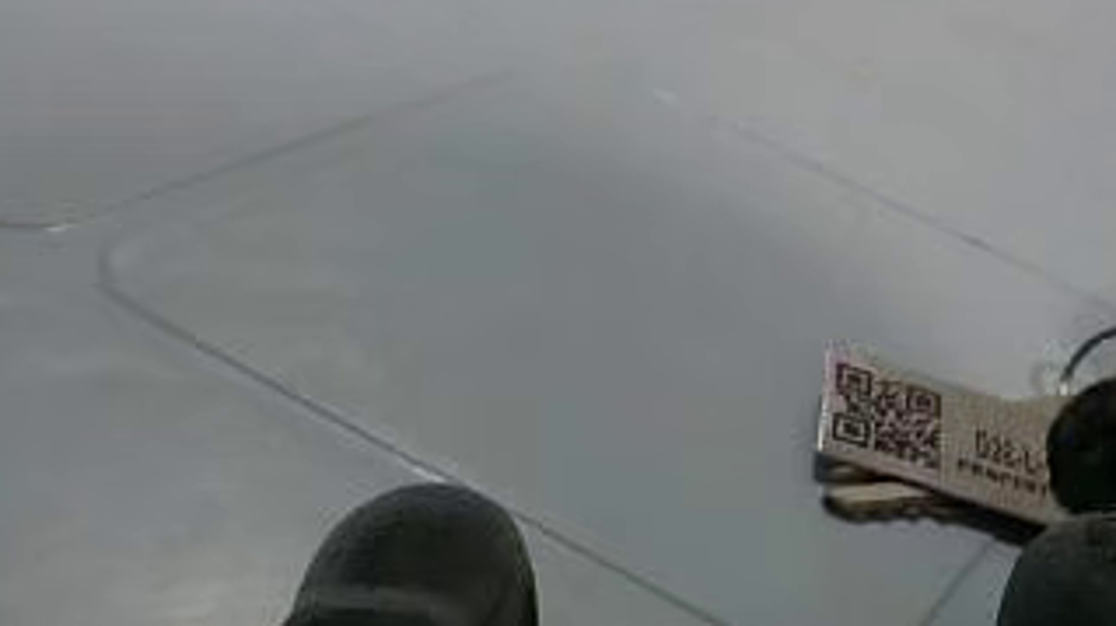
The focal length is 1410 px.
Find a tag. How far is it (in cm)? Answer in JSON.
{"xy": [960, 442], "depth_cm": 18.8}
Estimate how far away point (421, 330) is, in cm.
17.8
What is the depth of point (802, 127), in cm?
26.0
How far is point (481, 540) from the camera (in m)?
0.093
